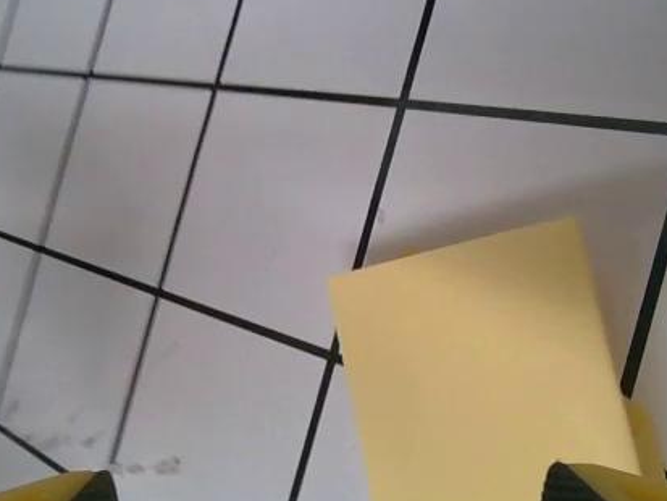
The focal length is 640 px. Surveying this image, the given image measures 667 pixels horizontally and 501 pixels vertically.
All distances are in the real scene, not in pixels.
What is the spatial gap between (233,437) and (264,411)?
0.063 feet

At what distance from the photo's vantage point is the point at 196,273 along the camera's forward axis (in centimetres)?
28.6

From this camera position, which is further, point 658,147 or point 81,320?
point 81,320

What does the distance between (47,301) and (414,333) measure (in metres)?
0.225

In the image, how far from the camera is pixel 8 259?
1.195 feet

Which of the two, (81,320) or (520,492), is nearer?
(520,492)

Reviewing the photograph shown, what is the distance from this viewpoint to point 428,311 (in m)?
0.202

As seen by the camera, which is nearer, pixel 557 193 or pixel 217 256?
pixel 557 193

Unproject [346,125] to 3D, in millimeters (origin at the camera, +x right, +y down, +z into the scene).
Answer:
(5, -50, 258)

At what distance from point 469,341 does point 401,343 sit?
0.024 metres

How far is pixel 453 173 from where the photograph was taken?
0.230m

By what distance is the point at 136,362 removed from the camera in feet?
0.971

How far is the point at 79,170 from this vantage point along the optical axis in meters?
0.343

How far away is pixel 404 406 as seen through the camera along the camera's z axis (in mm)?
207

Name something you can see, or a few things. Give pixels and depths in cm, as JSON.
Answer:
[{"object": "yellow paper", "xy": [480, 387], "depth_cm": 19.1}]

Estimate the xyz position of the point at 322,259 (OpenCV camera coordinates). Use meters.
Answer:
(-0.005, 0.004, 0.252)

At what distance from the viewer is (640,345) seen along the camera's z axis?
0.189 m

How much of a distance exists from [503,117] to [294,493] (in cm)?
15.8
